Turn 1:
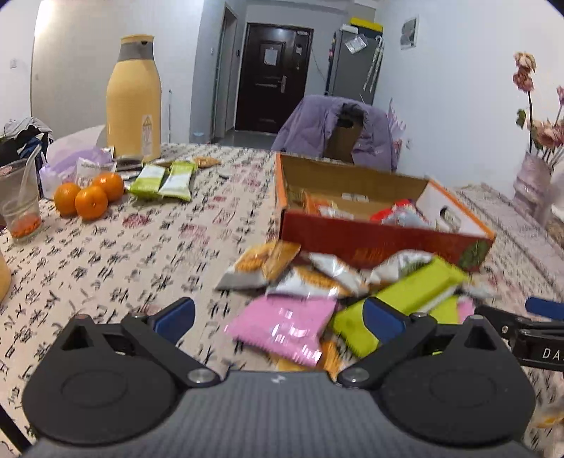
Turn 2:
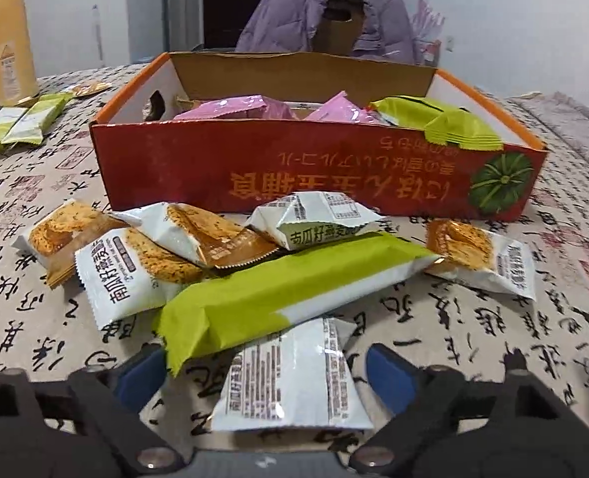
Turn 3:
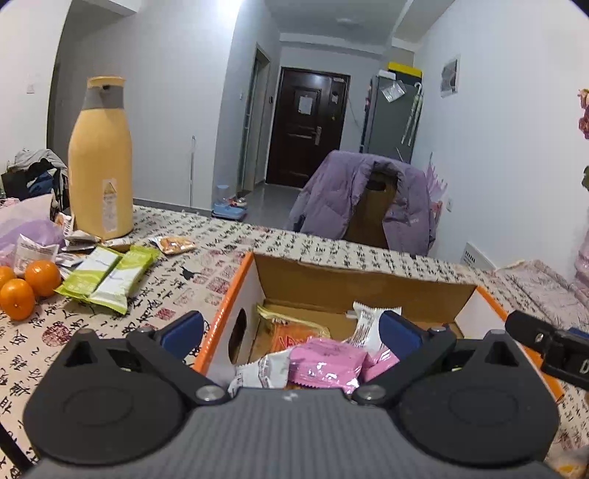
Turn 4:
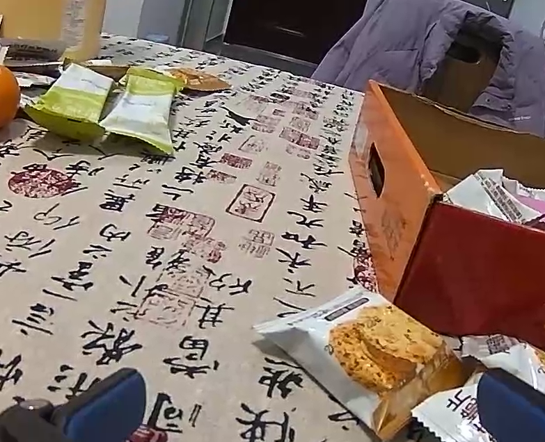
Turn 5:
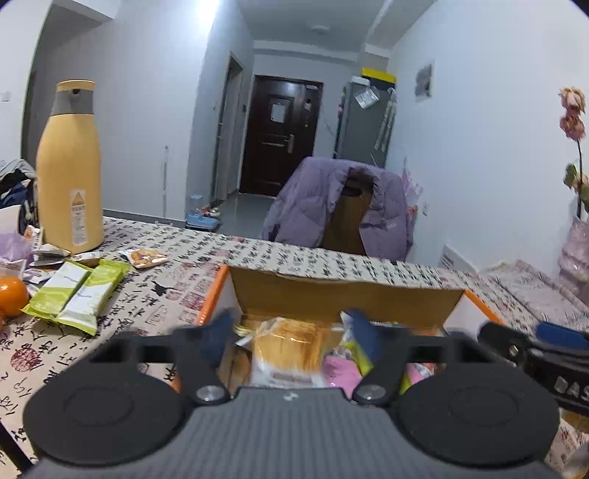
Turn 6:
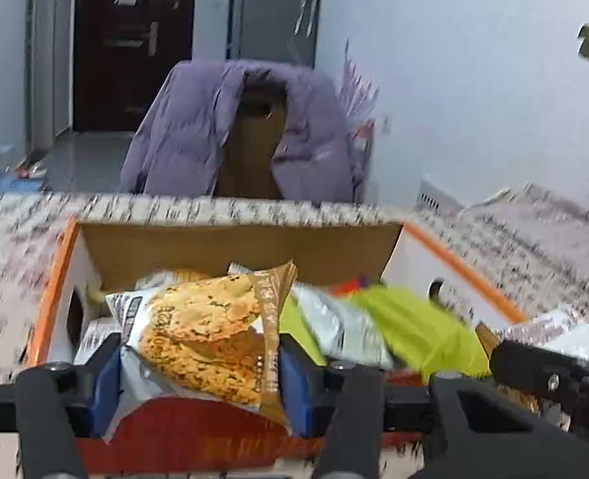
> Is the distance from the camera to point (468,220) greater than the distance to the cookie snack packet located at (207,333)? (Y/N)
Y
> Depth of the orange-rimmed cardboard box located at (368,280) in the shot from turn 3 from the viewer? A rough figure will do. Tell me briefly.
I'd estimate 34 centimetres.
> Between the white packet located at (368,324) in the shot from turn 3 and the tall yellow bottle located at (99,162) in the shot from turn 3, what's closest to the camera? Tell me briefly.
The closer one is the white packet.
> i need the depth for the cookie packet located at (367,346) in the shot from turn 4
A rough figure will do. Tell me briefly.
Around 19 centimetres.
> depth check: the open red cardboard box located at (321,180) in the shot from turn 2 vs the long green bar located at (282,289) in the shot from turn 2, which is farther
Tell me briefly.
That's the open red cardboard box.
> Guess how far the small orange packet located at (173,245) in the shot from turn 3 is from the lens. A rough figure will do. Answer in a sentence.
The camera is 45 centimetres from the small orange packet located at (173,245) in the shot from turn 3.
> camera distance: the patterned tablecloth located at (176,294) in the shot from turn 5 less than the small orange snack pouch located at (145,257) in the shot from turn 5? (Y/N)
Y
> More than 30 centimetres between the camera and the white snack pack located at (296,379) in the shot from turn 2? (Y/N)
N
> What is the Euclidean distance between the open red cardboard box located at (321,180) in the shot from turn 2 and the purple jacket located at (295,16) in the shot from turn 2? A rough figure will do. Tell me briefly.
I'd say 104 centimetres.
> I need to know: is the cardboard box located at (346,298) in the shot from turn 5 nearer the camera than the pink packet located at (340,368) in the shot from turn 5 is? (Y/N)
N
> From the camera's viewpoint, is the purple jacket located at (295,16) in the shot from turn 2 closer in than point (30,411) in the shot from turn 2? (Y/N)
N
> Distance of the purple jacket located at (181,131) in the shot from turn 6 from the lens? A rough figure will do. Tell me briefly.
Maybe 118 centimetres.
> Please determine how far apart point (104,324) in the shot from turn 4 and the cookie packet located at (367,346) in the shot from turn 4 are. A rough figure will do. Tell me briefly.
It's about 11 centimetres.
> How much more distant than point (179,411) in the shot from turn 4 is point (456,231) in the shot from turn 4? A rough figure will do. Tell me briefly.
The gap is 4 centimetres.
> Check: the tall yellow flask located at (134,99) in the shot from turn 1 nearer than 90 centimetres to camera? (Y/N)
Y
